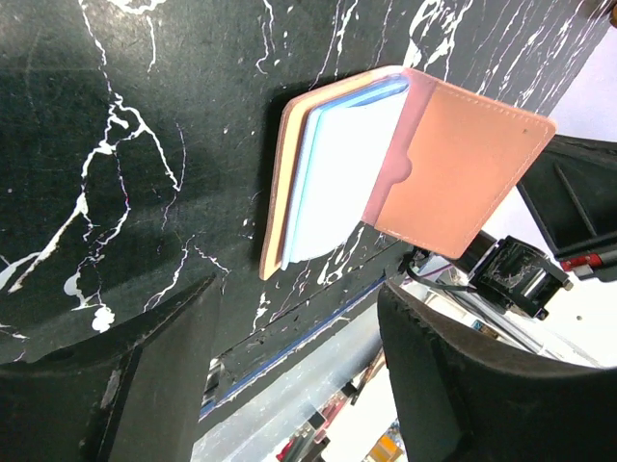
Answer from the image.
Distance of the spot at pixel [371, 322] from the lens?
~584 millimeters
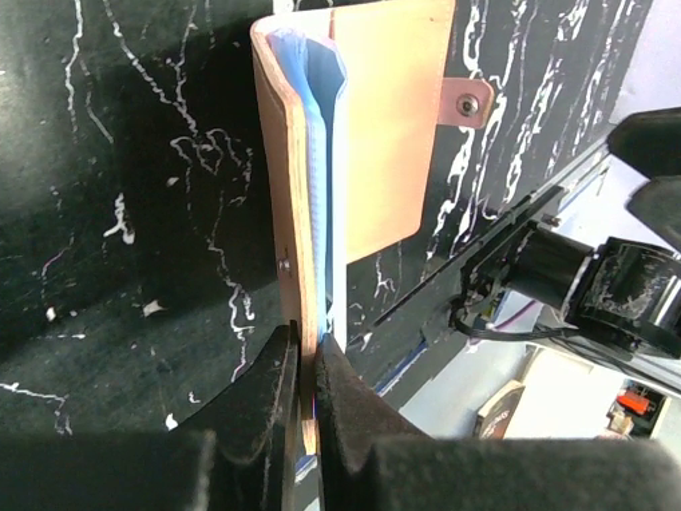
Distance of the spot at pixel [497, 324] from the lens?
~530 millimeters
